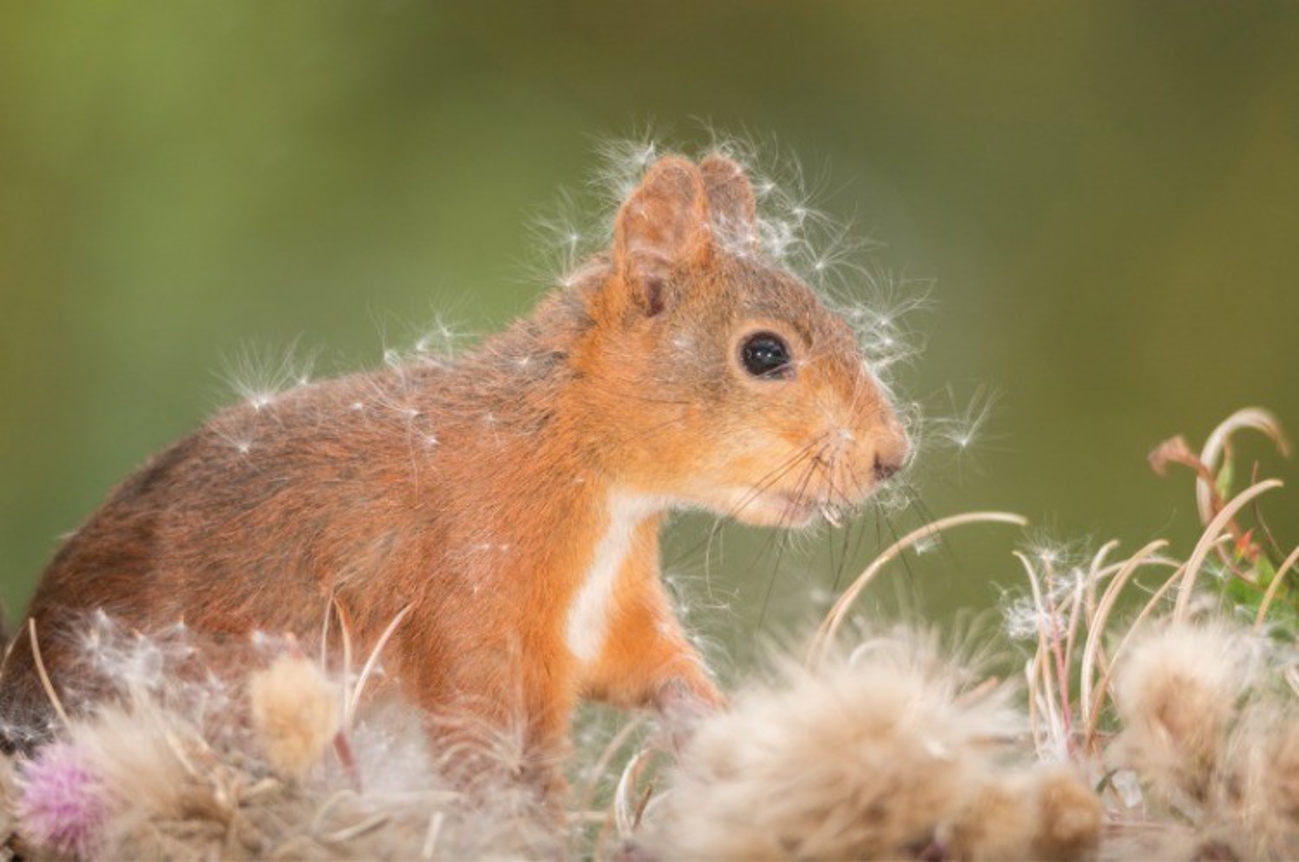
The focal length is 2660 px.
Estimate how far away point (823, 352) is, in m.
0.513
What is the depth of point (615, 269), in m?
0.525
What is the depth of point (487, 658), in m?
0.489
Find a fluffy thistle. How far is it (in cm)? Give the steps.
Position in the image: (1180, 705)
Opposite edges: (1156, 790), (1204, 622)
Apparent span = √((1204 - 1156)² + (790 - 622)²) = 175 px
True span ≈ 2.7 cm
Distance from the camera = focal length × true span / apparent span = 2660 × 2.7 / 175 = 41.0 cm
